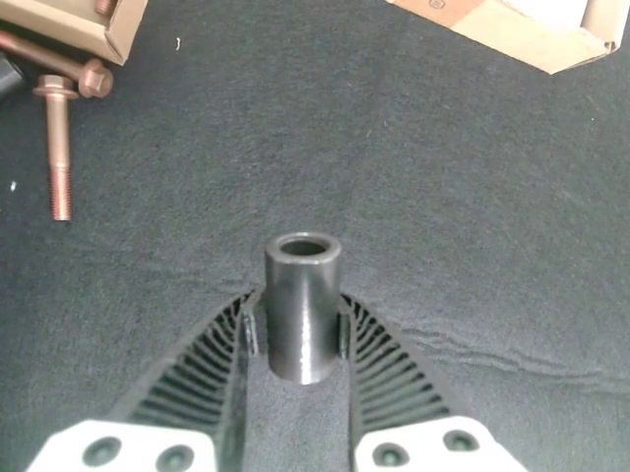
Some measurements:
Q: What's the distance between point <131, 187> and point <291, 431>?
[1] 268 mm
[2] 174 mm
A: 2
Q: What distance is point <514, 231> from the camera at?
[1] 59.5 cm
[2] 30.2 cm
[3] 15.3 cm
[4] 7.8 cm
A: 2
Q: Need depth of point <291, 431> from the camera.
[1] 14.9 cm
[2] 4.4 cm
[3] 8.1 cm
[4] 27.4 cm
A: 4
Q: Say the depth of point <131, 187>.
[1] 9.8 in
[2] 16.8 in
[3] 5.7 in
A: 1
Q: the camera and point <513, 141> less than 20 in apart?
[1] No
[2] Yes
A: 2
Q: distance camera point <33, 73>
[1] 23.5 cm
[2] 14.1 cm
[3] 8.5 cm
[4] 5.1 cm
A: 1
